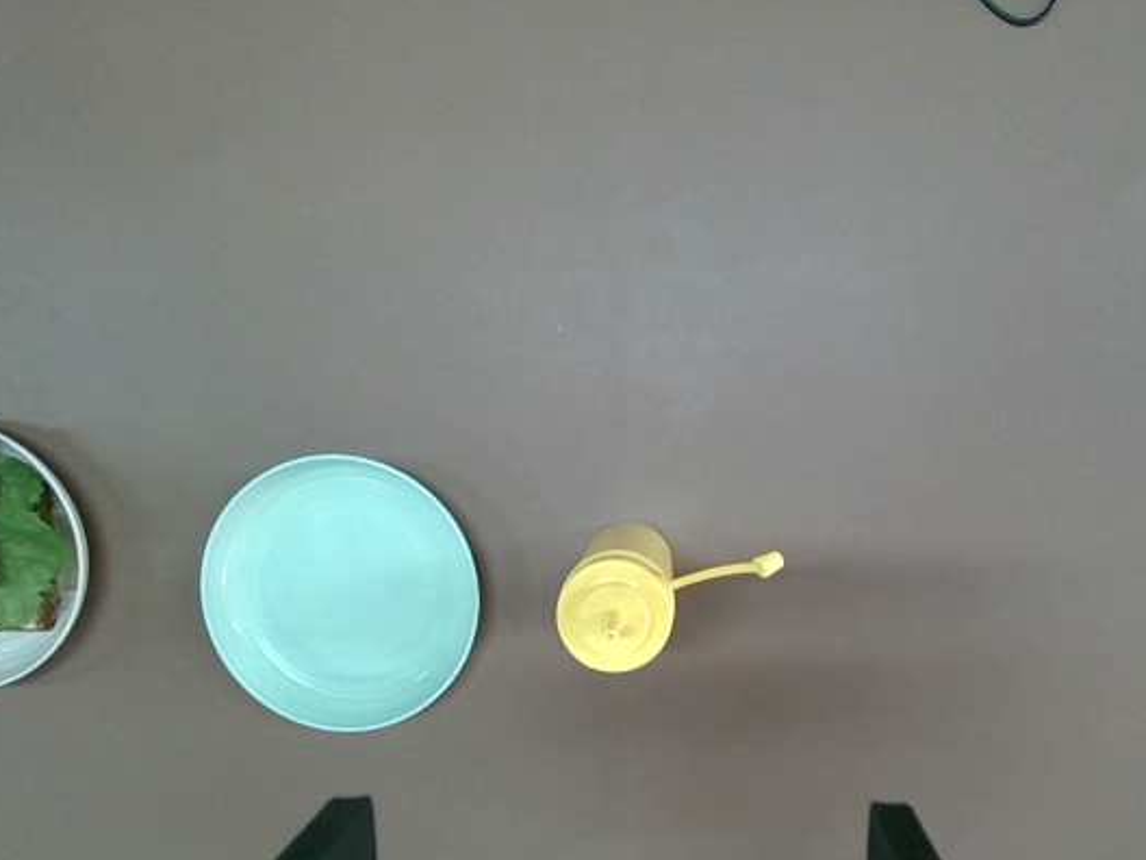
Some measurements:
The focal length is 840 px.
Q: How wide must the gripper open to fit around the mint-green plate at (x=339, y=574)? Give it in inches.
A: About 7.7 in across.
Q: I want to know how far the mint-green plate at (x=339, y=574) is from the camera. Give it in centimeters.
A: 60.5 cm or so.
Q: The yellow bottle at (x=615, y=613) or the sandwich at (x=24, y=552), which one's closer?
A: The yellow bottle, it seems.
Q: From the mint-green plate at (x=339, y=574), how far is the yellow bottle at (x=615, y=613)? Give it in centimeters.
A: It comes to 27.7 cm.
